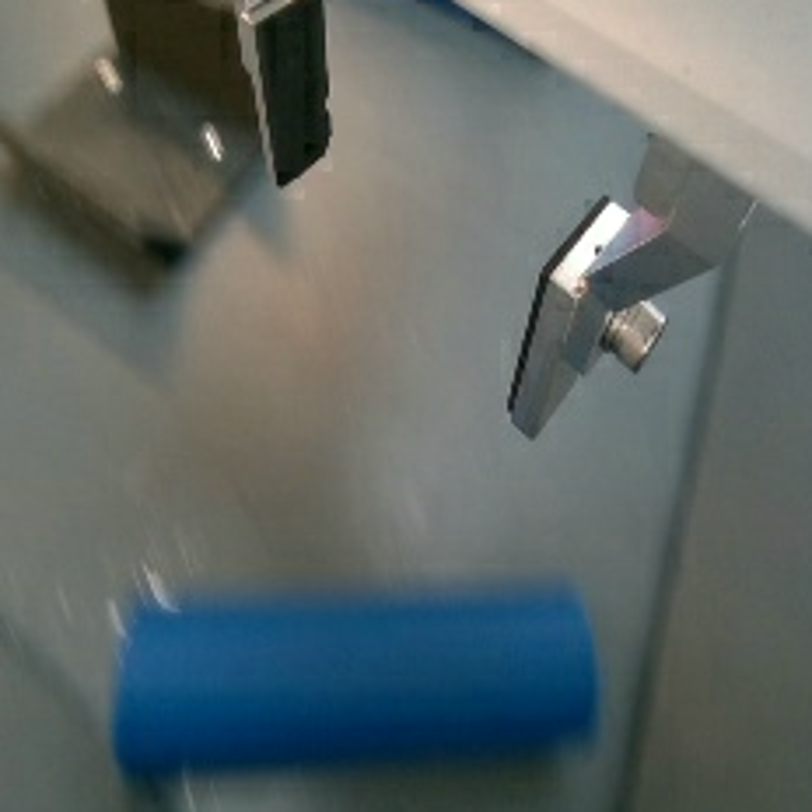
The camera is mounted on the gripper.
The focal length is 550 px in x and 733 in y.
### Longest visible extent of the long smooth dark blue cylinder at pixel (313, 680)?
147 millimeters

